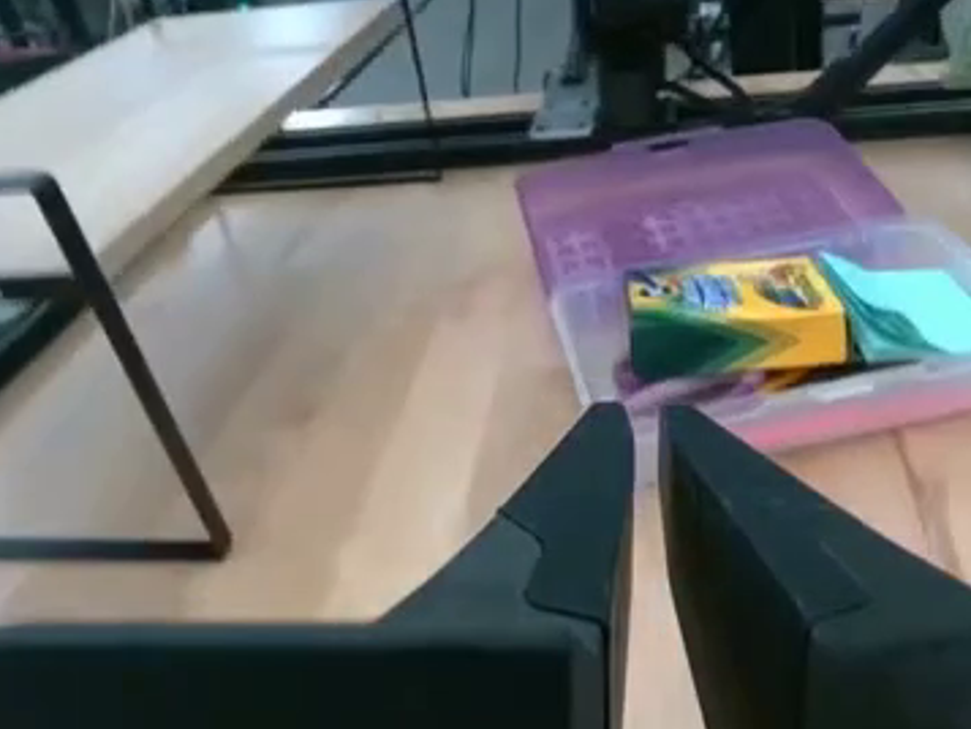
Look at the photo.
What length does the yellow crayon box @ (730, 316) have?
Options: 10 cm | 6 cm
10 cm
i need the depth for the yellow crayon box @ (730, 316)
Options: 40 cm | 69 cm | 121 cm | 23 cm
40 cm
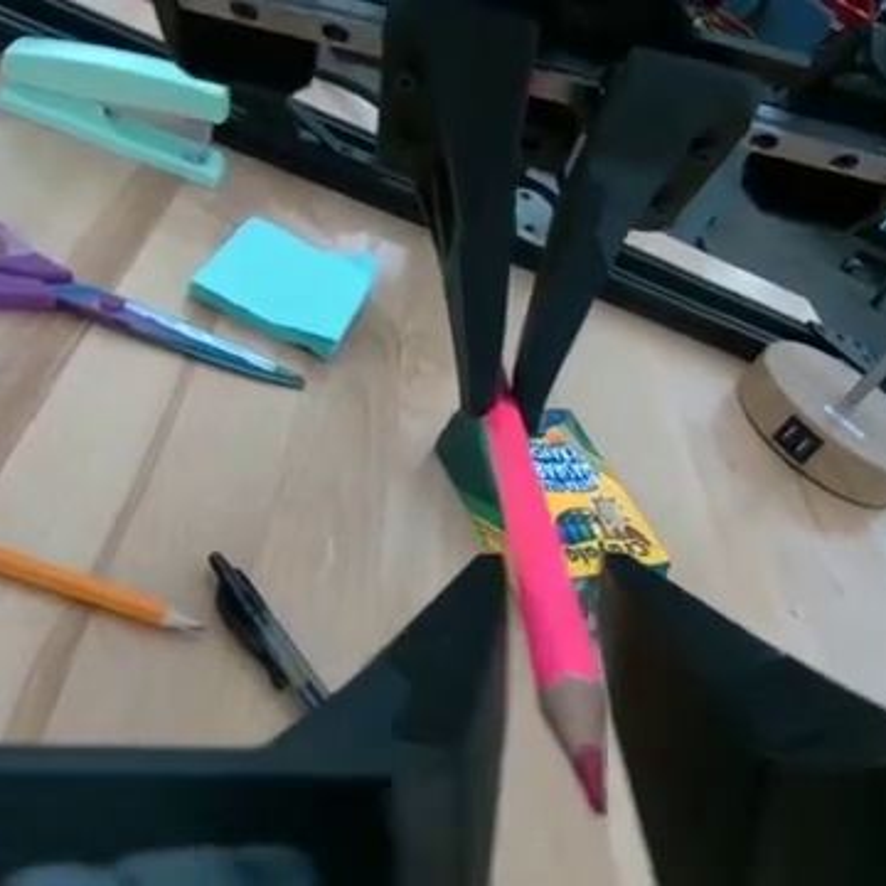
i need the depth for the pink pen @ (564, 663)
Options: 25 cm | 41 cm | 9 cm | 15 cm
9 cm
